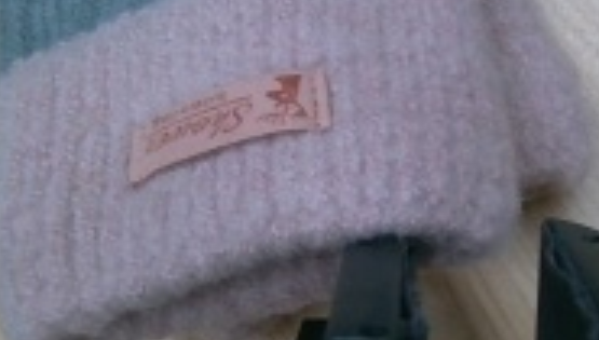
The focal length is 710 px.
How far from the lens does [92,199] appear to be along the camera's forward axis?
0.379ft

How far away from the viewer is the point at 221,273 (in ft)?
0.35

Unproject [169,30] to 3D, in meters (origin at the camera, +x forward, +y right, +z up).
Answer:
(0.127, -0.021, 0.023)

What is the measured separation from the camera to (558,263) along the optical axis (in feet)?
0.28

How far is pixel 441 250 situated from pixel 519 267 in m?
0.04

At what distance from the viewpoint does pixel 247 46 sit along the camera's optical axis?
12.1 centimetres

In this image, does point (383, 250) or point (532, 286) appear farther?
point (532, 286)

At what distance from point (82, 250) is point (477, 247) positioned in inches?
2.35

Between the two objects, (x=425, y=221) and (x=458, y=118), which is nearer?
(x=425, y=221)

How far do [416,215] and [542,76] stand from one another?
2.29 inches

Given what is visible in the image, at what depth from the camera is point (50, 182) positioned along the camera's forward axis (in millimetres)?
119

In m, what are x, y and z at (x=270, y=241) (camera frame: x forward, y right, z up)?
(0.105, -0.004, -0.011)

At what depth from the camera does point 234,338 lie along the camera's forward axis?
135 millimetres

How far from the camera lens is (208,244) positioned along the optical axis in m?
0.11

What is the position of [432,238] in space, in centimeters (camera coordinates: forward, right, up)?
(9.0, 1.7, -0.9)

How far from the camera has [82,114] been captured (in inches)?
4.87

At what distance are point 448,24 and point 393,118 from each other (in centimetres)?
1.8

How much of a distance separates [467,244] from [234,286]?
36 millimetres

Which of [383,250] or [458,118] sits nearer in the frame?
[383,250]

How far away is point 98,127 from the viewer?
122 mm

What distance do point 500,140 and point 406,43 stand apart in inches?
1.25
